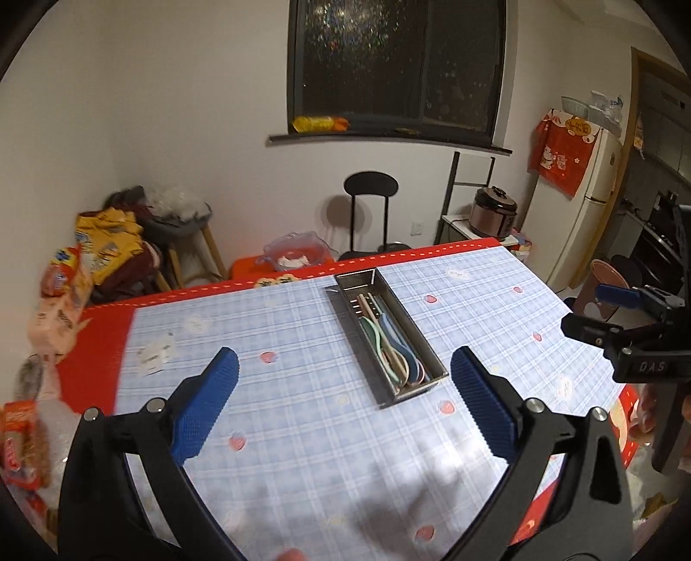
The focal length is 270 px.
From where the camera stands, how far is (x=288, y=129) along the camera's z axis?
104.8 centimetres

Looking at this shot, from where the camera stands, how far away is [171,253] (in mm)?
900

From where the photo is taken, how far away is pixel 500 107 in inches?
52.71

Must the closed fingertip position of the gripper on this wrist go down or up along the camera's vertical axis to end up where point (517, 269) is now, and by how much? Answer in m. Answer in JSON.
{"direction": "up", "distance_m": 0.057}

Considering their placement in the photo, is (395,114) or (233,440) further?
(395,114)

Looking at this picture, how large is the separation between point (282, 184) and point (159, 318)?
2.950 feet

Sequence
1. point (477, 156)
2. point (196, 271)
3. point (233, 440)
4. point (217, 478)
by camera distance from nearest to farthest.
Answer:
point (217, 478), point (233, 440), point (196, 271), point (477, 156)

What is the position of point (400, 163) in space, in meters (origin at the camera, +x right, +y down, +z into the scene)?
(0.293, -0.611, 1.321)

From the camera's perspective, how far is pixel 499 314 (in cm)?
53.0

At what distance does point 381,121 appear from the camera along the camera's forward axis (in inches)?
48.91

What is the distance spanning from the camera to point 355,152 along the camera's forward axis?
1206 mm

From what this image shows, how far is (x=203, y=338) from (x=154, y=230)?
0.602m

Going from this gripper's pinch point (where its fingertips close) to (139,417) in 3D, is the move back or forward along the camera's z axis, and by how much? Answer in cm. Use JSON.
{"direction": "back", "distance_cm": 7.5}

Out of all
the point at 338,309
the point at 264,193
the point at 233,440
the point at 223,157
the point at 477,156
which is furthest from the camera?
the point at 477,156

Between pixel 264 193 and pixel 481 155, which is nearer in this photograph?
pixel 264 193

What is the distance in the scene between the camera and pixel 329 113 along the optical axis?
1.139m

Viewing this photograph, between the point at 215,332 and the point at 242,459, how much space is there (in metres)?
0.254

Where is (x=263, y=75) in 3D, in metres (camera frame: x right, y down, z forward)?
(-0.346, -0.854, 0.847)

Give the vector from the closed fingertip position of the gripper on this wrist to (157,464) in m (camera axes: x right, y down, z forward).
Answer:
(-0.047, 0.013, -0.089)

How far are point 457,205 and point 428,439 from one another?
1612mm

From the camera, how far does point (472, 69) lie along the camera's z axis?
45.90 inches

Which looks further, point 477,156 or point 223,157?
point 477,156

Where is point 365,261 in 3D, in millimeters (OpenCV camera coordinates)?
(48, -39, 658)

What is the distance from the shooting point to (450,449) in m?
0.312

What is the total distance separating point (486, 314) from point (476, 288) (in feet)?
0.288

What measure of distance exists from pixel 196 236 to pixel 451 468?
1.344 m

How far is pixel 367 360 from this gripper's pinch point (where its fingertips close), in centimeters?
33.0
